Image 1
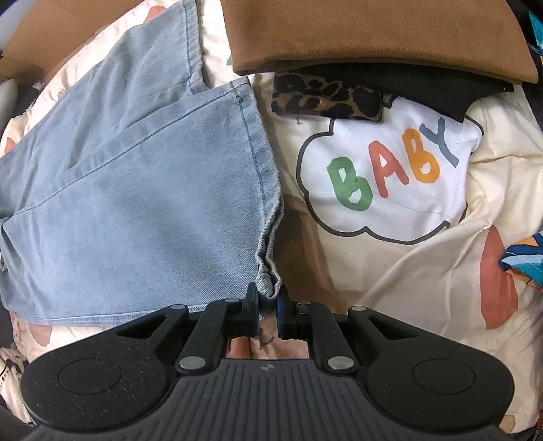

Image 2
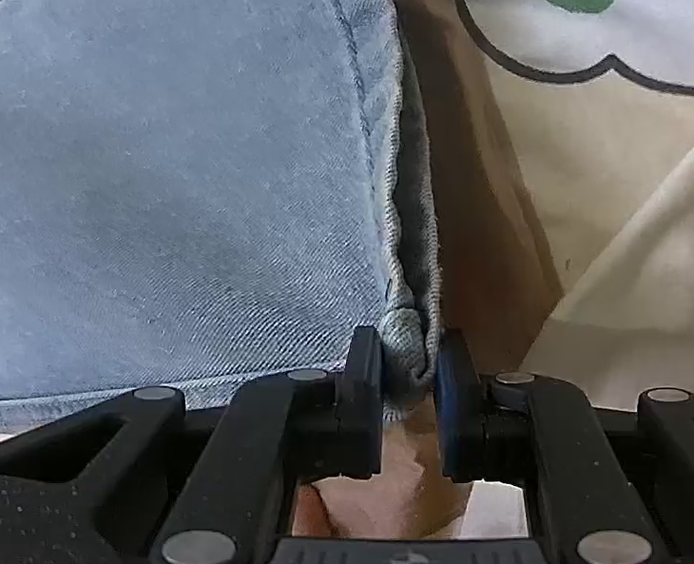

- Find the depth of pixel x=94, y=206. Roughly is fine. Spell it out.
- nine inches
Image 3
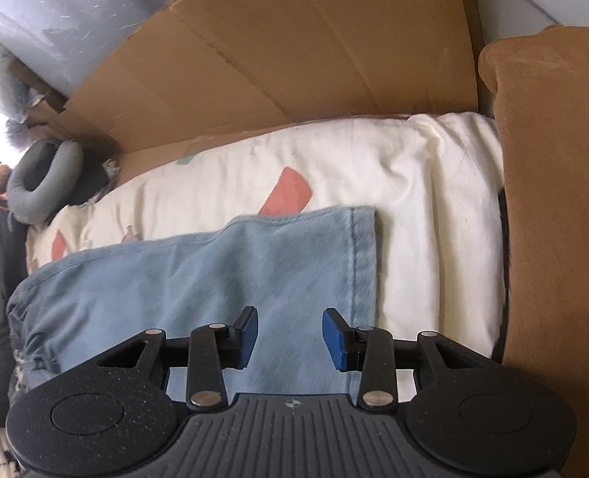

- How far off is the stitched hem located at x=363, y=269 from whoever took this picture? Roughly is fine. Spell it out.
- nine inches
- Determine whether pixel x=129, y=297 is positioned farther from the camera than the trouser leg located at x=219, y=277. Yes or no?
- yes
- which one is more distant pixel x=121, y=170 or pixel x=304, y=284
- pixel x=121, y=170
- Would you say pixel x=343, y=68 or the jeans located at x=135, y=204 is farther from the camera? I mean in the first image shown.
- the jeans located at x=135, y=204
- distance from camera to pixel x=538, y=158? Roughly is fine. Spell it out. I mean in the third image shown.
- three inches
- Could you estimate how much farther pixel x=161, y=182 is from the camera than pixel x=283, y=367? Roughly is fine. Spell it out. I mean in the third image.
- eight inches
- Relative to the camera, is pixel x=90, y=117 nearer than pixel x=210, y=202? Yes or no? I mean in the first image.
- no
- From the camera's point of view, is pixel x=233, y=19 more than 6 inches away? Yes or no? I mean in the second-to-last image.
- yes
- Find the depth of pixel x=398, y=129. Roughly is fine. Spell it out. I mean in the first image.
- seven inches
